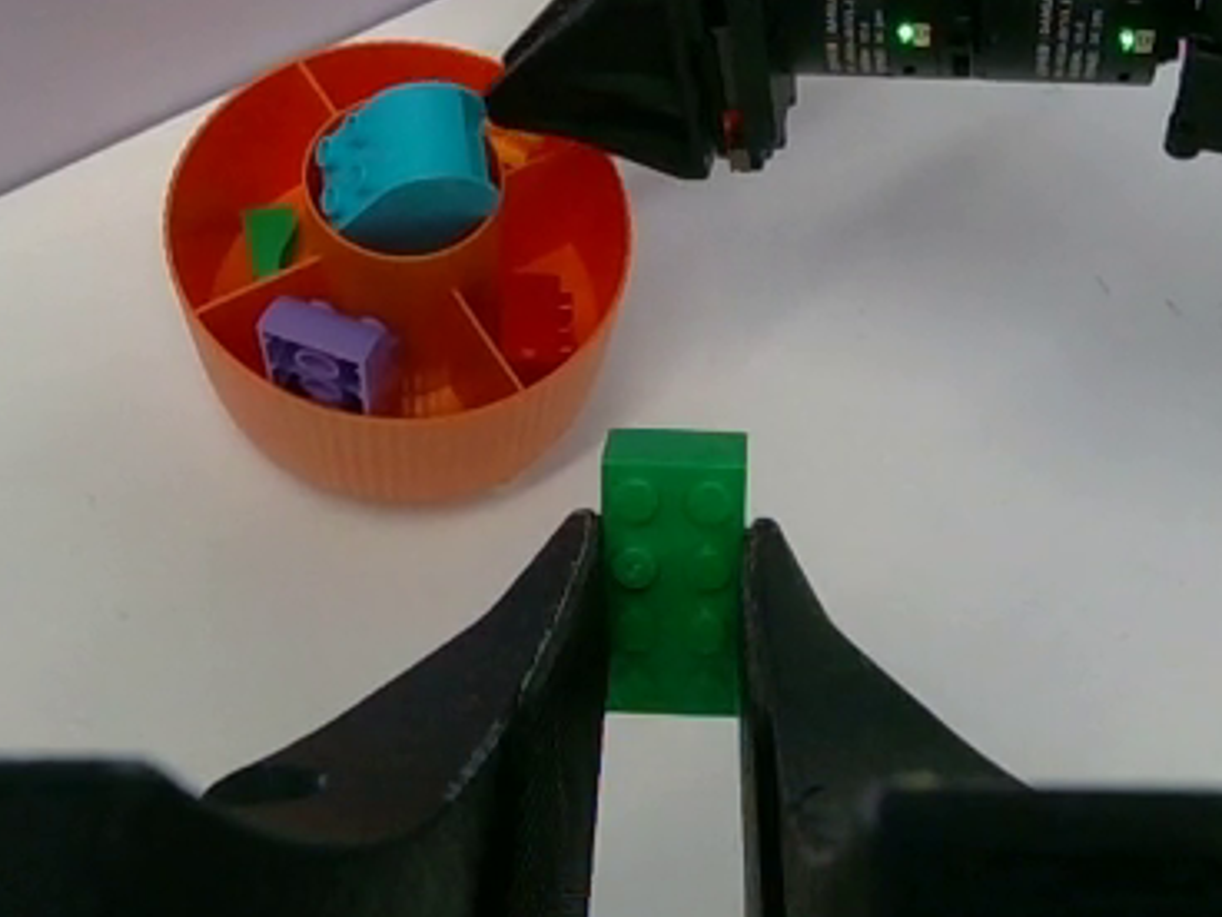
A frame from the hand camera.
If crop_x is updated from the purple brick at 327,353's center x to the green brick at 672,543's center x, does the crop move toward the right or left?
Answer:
right
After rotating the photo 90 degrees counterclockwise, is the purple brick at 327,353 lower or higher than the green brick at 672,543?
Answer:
lower
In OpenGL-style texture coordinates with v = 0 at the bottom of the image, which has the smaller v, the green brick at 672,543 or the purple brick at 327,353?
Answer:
the green brick
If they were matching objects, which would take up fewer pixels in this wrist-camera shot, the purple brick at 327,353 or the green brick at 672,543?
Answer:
the purple brick
